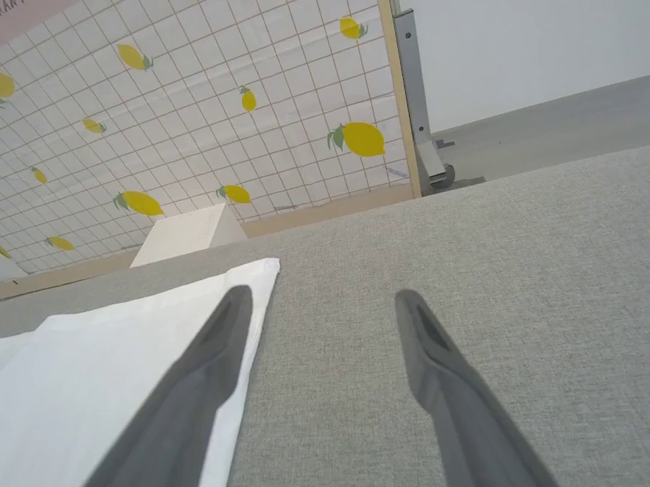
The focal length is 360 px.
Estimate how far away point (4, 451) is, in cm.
27.0
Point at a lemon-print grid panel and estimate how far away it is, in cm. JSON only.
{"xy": [170, 124], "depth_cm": 76.7}
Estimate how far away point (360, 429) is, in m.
0.196
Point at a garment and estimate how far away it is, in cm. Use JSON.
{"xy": [60, 398], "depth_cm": 29.0}
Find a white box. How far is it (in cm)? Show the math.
Pixel: (186, 231)
Opposite edges: (143, 244), (237, 220)
Span in the image = sqrt((237 - 143)^2 + (244 - 220)^2) = 97 px
True span: about 24.0 cm
Depth = focal length * true span / span in the image = 360 * 24.0 / 97 = 89.1 cm
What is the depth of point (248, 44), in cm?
64.8
